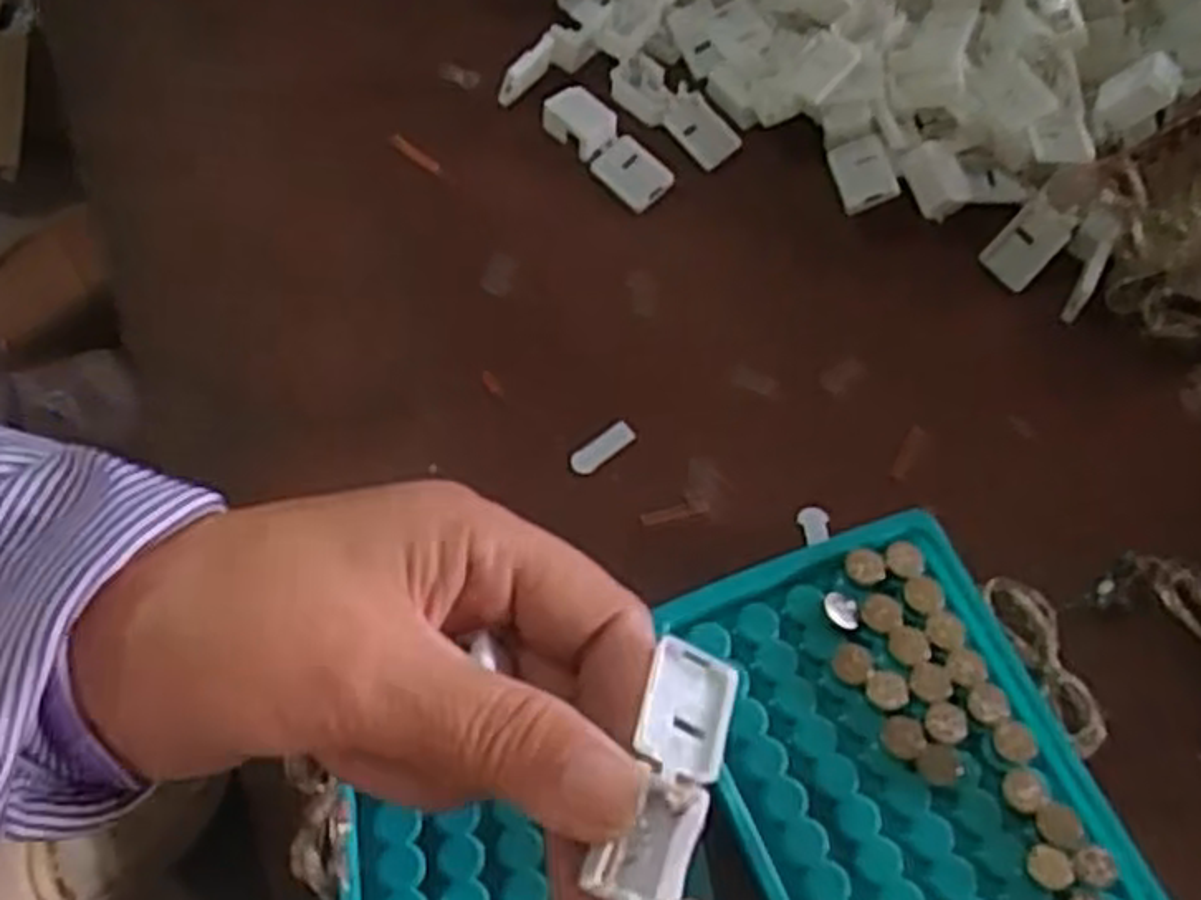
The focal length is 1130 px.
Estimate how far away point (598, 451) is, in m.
0.364
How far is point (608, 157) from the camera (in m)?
0.413
